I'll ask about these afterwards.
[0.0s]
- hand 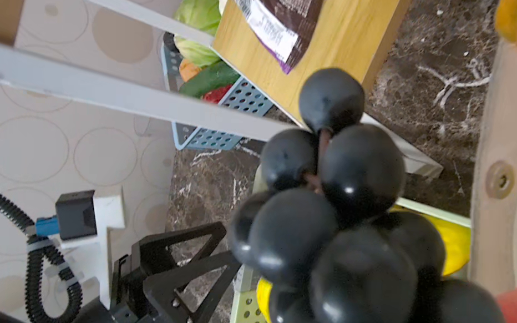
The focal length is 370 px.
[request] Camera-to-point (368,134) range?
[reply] 7.8cm.
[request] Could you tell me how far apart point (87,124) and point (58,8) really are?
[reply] 19.1cm.
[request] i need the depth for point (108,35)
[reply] 80.3cm.
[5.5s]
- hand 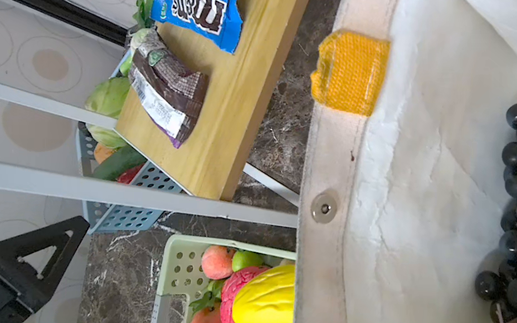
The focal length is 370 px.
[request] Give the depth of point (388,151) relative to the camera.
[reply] 21.1cm.
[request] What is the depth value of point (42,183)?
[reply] 22.4cm.
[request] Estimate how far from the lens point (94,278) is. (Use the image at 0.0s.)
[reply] 37.3cm.
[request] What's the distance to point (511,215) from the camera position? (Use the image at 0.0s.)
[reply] 14.1cm.
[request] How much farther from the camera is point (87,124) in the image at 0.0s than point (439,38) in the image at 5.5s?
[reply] 57.8cm.
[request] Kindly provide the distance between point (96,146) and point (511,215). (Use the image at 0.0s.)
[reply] 75.9cm.
